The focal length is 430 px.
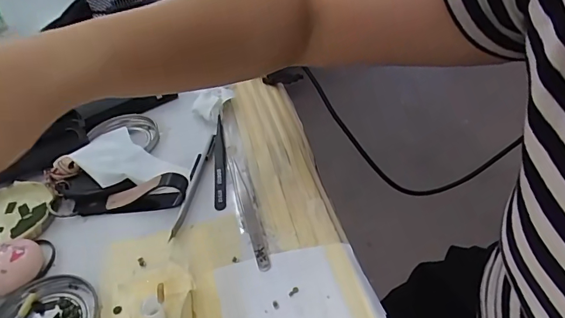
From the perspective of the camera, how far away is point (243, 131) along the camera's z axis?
45.4 centimetres

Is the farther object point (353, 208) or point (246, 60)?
point (353, 208)

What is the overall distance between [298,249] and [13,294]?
0.726 ft

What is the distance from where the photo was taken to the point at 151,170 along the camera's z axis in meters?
0.42

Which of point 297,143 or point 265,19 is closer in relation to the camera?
point 265,19

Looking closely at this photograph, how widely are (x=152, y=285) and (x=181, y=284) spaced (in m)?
0.02

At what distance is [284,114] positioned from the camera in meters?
0.46

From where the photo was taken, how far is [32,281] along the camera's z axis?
329 mm

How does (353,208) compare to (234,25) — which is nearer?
(234,25)

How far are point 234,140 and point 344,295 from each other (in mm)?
214

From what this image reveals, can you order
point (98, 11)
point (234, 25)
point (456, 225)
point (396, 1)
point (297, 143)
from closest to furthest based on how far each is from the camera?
point (234, 25) → point (396, 1) → point (297, 143) → point (98, 11) → point (456, 225)

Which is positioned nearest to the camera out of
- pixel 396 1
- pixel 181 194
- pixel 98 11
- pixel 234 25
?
pixel 234 25

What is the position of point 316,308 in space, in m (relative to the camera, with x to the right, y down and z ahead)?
(0.024, 0.105, 0.298)

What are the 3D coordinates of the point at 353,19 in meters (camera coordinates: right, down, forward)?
(0.058, -0.113, 0.346)

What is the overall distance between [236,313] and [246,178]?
13.9 cm

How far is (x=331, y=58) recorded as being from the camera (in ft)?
1.18

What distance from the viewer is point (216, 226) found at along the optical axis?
0.37 m

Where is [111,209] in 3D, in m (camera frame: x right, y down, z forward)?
(-0.155, 0.046, 0.387)

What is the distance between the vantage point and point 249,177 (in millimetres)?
405

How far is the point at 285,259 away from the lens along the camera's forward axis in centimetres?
33.1

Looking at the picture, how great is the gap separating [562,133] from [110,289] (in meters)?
0.32

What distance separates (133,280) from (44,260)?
4.22 inches

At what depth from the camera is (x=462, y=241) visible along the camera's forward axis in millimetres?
1237
